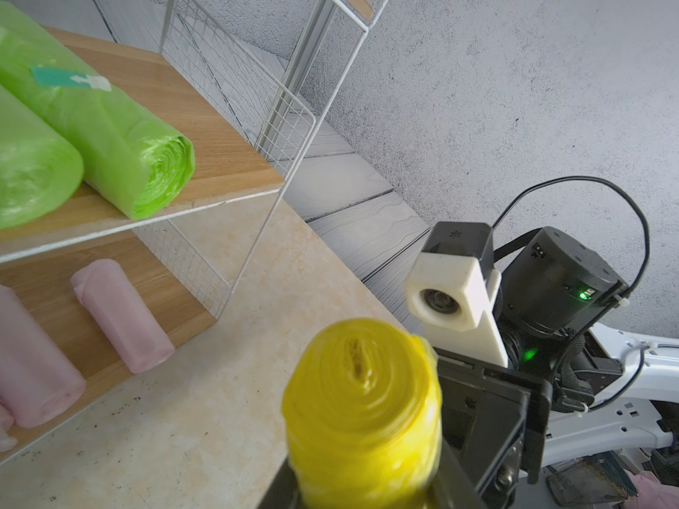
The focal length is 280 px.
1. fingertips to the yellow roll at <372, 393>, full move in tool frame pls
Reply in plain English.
Approximately 0.3 cm right, 3.0 cm up and 1.1 cm back.
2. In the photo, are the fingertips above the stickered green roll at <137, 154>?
No.
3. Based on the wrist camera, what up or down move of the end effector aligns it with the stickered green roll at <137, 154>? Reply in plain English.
Just 7.1 cm up.
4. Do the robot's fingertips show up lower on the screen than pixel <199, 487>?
No.
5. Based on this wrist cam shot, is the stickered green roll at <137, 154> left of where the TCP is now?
yes
